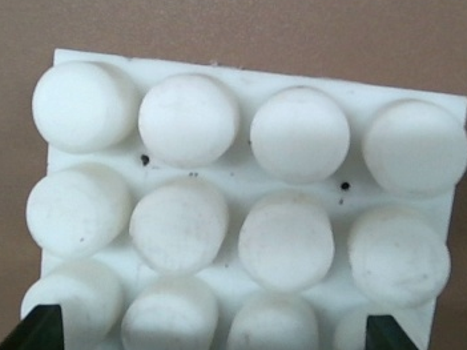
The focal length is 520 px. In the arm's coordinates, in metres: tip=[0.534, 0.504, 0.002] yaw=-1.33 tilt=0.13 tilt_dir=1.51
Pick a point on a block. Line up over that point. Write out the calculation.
Block: at (225, 216)
Where the gripper would land: (219, 318)
Gap right in the picture ≈ 0.004 m
Gap up in the picture ≈ 0.036 m
Picture right, in the arm's axes = (cos(yaw), sin(yaw)) = (cos(-1.33), sin(-1.33)) = (0.238, -0.971)
Picture up, in the arm's axes = (-sin(yaw), cos(yaw)) = (0.971, 0.238)
Move = gap right × picture right + gap up × picture up = 0.004 × (0.238, -0.971) + 0.036 × (0.971, 0.238) = (0.036, 0.005) m
New position = tip + move = (0.534, 0.504) + (0.036, 0.005) = (0.570, 0.509) m
Length of the move = √(0.036² + 0.005²) = 0.036 m
Already lined up (within 0.02 m)? 0.036 ≥ 0.02, so no
